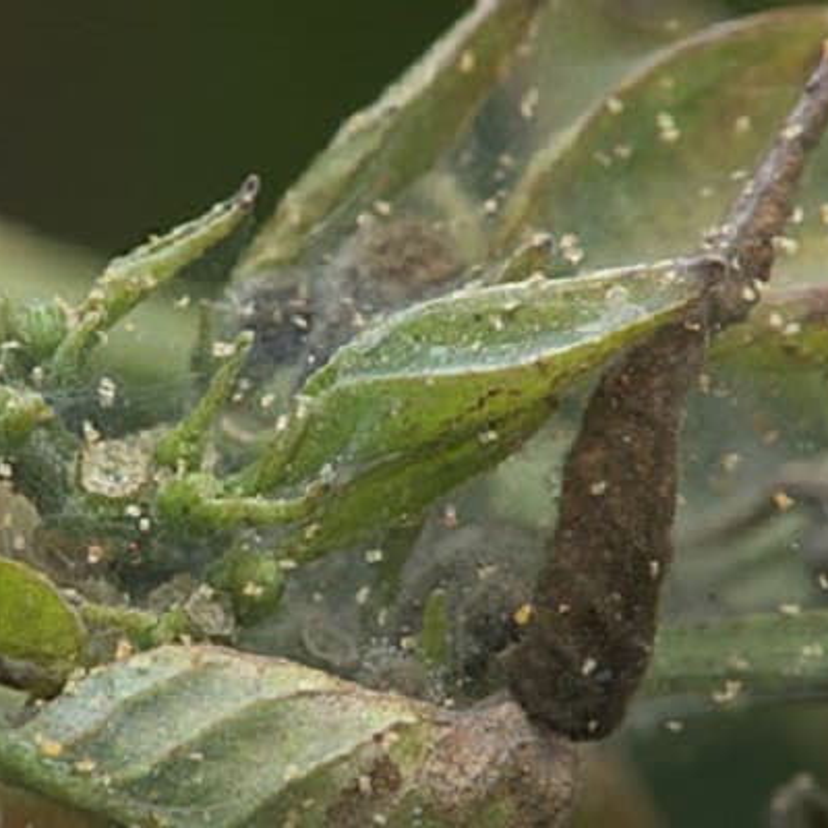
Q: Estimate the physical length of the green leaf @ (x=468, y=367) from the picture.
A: 12 mm
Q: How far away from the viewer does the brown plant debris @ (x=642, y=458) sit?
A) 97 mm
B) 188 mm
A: A
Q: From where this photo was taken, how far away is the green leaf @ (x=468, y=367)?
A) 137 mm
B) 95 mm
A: B
